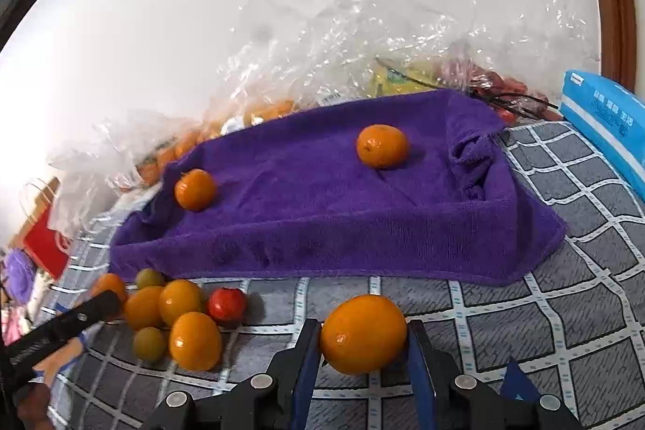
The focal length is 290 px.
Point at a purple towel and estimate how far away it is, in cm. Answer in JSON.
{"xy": [297, 205], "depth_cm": 22.2}
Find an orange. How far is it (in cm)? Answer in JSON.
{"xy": [364, 333], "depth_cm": 10.2}
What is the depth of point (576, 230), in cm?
14.9
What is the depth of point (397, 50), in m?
0.28
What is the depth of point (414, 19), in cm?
23.9
